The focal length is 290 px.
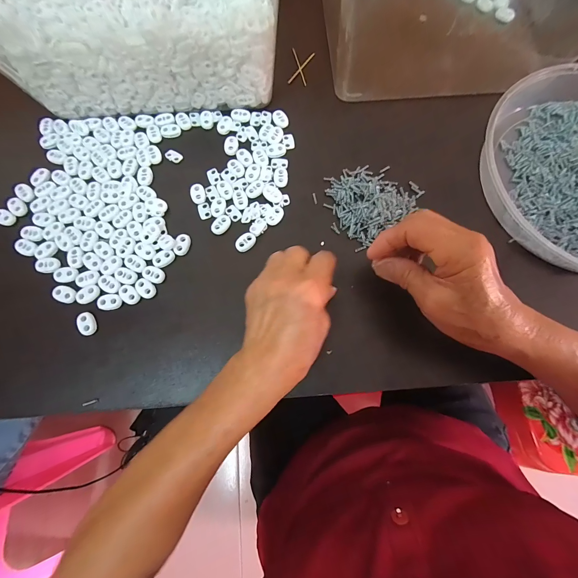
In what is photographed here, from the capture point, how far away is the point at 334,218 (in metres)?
0.30

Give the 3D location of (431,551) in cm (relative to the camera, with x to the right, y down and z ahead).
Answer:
(9.6, 17.6, 19.3)

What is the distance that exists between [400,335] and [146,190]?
1.003 feet

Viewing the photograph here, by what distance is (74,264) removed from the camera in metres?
0.29

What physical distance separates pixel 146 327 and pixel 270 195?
0.605ft

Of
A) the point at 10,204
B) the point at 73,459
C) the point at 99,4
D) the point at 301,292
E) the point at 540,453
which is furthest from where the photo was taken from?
the point at 73,459

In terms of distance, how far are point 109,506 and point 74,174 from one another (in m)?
0.32

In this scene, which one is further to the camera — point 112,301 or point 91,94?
point 91,94

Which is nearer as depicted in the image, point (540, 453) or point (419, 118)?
point (419, 118)

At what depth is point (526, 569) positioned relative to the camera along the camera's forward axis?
17.2cm

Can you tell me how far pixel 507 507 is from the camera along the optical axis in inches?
8.13

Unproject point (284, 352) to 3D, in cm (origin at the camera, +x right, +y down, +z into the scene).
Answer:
(-0.3, 4.6, 20.7)

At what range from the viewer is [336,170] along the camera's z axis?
12.54 inches

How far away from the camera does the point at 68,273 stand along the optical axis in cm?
28.7

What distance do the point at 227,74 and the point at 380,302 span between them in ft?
0.91

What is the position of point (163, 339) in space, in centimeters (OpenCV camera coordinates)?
(-12.4, 5.0, 28.5)

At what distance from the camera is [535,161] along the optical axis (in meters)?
0.31

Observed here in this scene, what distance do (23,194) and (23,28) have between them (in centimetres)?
15.0

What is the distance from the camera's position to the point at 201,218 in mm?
305

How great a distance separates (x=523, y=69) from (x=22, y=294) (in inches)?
25.20

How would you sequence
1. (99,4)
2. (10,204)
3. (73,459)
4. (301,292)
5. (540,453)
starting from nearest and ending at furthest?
(301,292), (99,4), (10,204), (540,453), (73,459)

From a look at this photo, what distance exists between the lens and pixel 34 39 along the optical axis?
0.25 m

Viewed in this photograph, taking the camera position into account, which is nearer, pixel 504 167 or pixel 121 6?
pixel 121 6
